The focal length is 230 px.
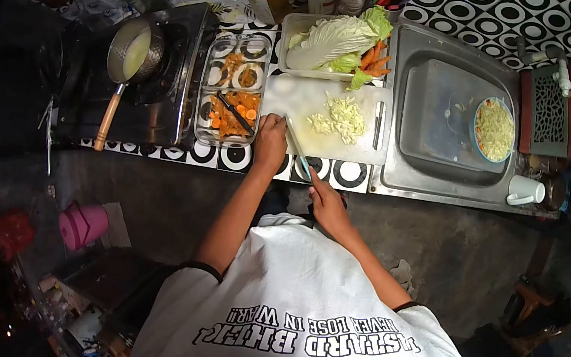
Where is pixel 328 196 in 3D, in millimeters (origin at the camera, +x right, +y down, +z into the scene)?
(92, 39, 491)

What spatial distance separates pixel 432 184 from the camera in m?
0.546

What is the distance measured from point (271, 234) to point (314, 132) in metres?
0.264

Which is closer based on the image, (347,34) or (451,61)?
(347,34)

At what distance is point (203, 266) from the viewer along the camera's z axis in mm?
351

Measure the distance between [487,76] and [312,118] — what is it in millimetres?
594

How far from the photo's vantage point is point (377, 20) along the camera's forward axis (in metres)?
0.372

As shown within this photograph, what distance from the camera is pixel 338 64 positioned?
46.9 centimetres

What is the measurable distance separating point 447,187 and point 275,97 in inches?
21.02

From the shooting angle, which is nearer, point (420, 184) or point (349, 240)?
point (349, 240)

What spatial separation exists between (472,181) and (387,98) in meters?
0.426

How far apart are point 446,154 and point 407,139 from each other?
12.2 centimetres

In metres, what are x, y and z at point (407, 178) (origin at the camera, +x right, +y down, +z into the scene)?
(0.320, 0.001, 0.554)

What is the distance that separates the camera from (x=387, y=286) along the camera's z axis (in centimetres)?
40.1

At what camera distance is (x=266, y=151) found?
0.489 m

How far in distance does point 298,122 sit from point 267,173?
0.532 ft

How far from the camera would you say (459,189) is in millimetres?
530

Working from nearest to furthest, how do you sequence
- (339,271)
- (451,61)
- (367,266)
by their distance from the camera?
(339,271) → (367,266) → (451,61)

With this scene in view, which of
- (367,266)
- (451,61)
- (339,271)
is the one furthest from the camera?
(451,61)

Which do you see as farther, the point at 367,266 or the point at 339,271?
the point at 367,266

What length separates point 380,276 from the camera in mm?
415

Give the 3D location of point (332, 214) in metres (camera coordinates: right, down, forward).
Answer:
(0.098, 0.075, 0.478)

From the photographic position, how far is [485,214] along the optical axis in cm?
127.1
